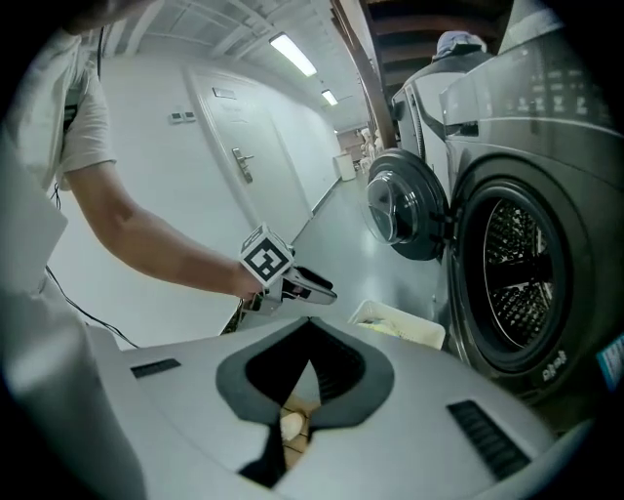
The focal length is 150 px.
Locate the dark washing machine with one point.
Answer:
[526,273]

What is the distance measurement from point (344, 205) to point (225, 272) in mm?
2282

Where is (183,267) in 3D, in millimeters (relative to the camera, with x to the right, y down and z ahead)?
(-215, 33, 198)

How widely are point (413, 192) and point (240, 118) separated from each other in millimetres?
1710

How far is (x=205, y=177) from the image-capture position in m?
0.864

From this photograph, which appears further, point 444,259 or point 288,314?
point 288,314

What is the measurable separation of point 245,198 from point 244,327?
3.397ft

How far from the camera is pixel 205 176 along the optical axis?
86.5 centimetres

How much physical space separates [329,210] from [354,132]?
13.267ft

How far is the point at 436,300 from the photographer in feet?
1.916

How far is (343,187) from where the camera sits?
3336 mm

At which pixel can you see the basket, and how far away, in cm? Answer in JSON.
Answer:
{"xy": [400, 317], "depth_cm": 54.0}

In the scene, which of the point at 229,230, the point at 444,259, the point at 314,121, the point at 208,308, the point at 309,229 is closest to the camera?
the point at 444,259

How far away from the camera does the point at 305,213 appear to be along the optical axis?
2.126 meters

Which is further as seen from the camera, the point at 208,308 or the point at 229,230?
the point at 229,230

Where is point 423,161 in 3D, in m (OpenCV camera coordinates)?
(0.350, -0.269, 0.358)

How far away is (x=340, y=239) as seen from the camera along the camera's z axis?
147.9 cm

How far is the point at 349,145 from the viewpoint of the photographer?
4456mm

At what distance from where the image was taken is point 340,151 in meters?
4.617
